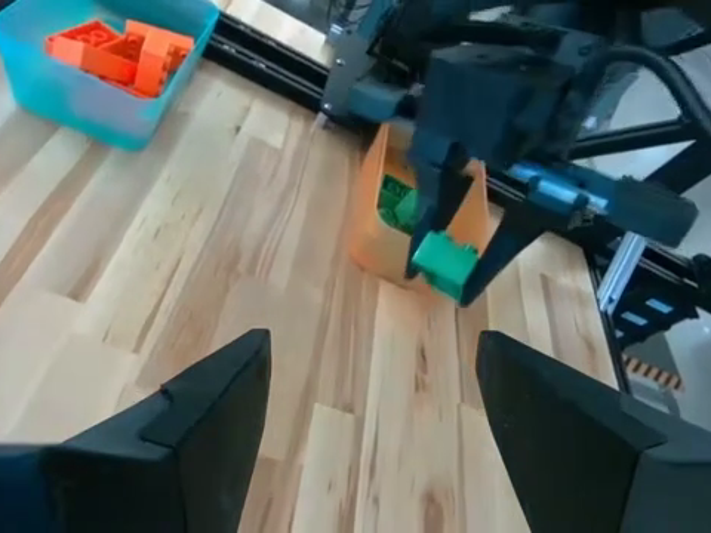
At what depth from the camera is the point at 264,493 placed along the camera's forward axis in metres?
0.314

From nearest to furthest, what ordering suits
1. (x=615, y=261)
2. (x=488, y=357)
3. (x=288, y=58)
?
(x=488, y=357) → (x=288, y=58) → (x=615, y=261)

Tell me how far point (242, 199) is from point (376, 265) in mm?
142

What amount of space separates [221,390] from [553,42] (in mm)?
281

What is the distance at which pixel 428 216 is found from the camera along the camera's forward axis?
318 millimetres

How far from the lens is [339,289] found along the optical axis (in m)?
0.443

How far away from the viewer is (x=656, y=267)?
0.738m

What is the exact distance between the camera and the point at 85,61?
0.390 metres

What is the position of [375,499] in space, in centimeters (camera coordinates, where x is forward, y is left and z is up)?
(34.8, -1.4, -17.0)

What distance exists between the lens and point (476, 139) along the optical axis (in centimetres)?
27.0

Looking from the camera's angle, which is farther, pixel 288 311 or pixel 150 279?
pixel 288 311

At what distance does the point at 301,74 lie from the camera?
0.592 m

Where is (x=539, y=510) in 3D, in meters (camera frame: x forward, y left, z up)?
(0.083, -0.032, -0.042)

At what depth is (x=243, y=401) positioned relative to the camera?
82 millimetres

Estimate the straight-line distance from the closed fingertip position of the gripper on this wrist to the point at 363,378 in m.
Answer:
0.301

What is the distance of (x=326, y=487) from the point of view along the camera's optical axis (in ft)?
1.101

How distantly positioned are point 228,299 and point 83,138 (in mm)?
189

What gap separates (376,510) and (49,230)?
31.4cm

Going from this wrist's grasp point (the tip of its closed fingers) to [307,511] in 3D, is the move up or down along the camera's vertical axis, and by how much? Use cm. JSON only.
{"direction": "down", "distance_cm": 14.6}

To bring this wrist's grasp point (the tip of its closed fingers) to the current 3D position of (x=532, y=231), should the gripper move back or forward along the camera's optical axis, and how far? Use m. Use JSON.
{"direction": "forward", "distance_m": 0.178}

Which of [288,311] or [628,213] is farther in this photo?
[288,311]

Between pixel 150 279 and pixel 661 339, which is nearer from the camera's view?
pixel 150 279

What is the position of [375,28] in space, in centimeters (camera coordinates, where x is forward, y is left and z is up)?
(54.2, -2.2, 26.8)

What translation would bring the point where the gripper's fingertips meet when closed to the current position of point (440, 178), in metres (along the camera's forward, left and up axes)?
(0.191, -0.046, 0.075)

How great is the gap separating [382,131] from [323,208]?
0.107 m

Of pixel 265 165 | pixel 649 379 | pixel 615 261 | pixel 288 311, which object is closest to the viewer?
pixel 288 311

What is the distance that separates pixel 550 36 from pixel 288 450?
312 millimetres
